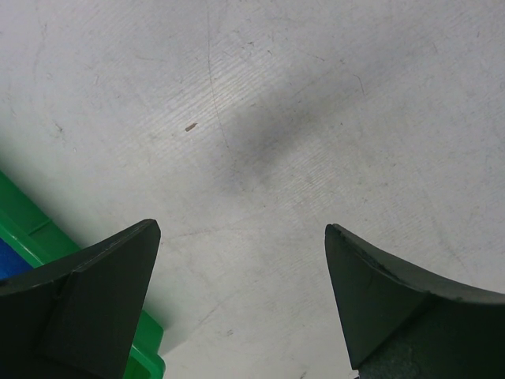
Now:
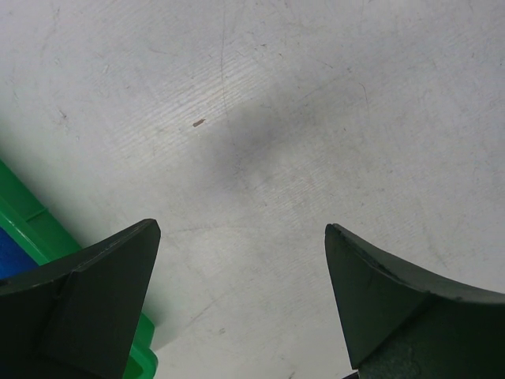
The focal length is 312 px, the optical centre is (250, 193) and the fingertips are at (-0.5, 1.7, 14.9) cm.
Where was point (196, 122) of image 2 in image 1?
[188, 127]
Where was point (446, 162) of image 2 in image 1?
[453, 151]
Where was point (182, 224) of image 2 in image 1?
[182, 229]
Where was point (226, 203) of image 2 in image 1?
[224, 206]
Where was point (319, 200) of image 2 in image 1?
[320, 198]
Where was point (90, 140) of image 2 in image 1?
[87, 152]
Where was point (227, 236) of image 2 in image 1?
[228, 239]
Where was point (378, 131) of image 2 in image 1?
[377, 123]
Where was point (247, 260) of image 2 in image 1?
[250, 262]
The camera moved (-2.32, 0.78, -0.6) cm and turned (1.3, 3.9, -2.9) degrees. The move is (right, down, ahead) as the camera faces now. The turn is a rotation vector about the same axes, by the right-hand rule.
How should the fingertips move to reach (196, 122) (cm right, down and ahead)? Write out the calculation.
Match in image 1: (188, 127)
Lens distortion: small
With the camera's turn undone = (188, 127) rotated by (-1.3, -3.9, 2.9) degrees = (169, 130)
Disparity in x = 169 − 196 = -27 px
Pixels from centre = 169 − 250 = -81 px
Depth = (focal length × move right − pixels from centre × move ahead) / disparity = (312 × (-2.32) − (-81) × (-0.6)) / (-27) = (-723.84 − 48.6) / (-27) = -772.44 / (-27) = 28.6 cm
Right of the camera = (x − centre x) × depth / focal length = (196 − 250) × 28.6 / 312 = -5.0 cm
Down from the camera = (y − centre y) × depth / focal length = (122 − 193) × 28.6 / 312 = -6.5 cm
Offset = (right, down, depth) − fingertips = (-5.0, -6.5, 28.6) − (-0.5, 1.7, 14.9) = (-4.5, -8.2, 13.7) cm
If I closed now, would that point be between the fingertips? no
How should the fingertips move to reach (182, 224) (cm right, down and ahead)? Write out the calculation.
Match in image 1: (182, 229)
Lens distortion: small
With the camera's turn undone = (182, 229) rotated by (-1.3, -3.9, 2.9) degrees = (157, 233)
Disparity in x = 157 − 182 = -25 px
Pixels from centre = 157 − 250 = -93 px
Depth = (focal length × move right − pixels from centre × move ahead) / disparity = (312 × (-2.32) − (-93) × (-0.6)) / (-25) = (-723.84 − 55.8) / (-25) = -779.64 / (-25) = 31.2 cm
Right of the camera = (x − centre x) × depth / focal length = (182 − 250) × 31.2 / 312 = -6.8 cm
Down from the camera = (y − centre y) × depth / focal length = (224 − 193) × 31.2 / 312 = 3.1 cm
Offset = (right, down, depth) − fingertips = (-6.8, 3.1, 31.2) − (-0.5, 1.7, 14.9) = (-6.3, 1.4, 16.3) cm
If I closed now, would that point be between the fingertips? no
